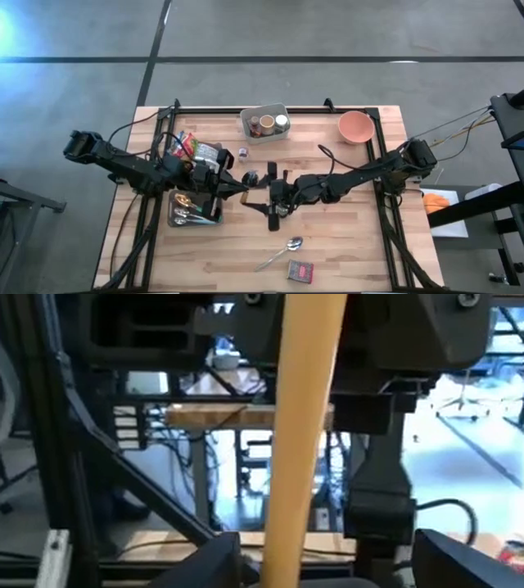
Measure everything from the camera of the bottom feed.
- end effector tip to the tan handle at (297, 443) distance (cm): 4.1
